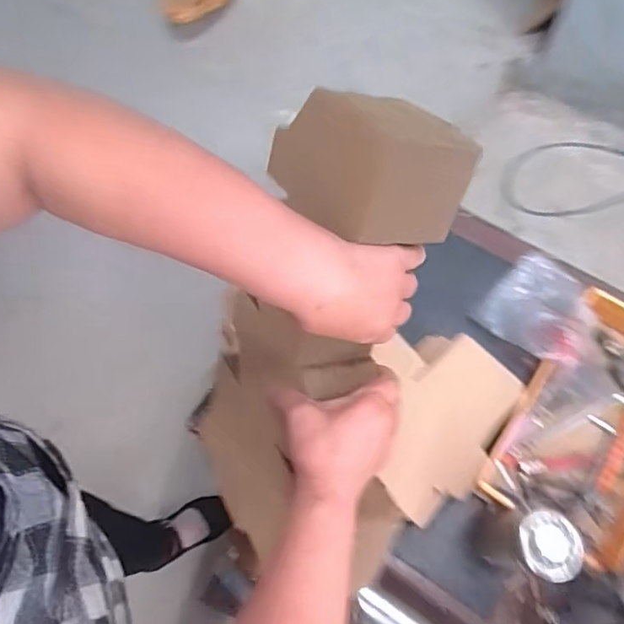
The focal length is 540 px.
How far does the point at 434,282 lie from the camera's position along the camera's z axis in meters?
1.01

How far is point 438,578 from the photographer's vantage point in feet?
2.56

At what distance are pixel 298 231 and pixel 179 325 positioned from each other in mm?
1136

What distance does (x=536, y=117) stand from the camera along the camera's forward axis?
219.0 centimetres

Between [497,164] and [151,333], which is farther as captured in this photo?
[497,164]

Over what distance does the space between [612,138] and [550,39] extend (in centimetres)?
49.1

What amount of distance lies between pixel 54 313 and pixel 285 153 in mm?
1103

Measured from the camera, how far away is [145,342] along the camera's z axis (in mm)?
1429

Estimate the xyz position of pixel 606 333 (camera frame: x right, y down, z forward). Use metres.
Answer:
(0.499, 0.036, 0.915)

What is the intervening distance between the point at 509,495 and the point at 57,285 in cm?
117.6

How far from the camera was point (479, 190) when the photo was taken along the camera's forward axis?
2078mm

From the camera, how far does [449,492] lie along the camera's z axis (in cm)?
76.9

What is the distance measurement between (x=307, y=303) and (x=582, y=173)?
6.289 ft

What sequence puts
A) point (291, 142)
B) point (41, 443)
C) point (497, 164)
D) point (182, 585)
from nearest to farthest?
1. point (41, 443)
2. point (291, 142)
3. point (182, 585)
4. point (497, 164)

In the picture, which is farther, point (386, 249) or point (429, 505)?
point (429, 505)

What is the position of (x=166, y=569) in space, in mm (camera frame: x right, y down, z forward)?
(-332, 588, 1233)

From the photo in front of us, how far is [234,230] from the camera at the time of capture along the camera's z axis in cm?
32.9

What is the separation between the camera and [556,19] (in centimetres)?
210.9

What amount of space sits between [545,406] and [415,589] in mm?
347

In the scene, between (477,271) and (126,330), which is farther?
(126,330)

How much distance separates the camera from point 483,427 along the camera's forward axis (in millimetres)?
782

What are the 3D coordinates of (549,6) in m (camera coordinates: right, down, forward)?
(0.958, -1.234, 2.188)

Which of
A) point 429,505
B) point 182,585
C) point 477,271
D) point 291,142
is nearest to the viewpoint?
point 291,142
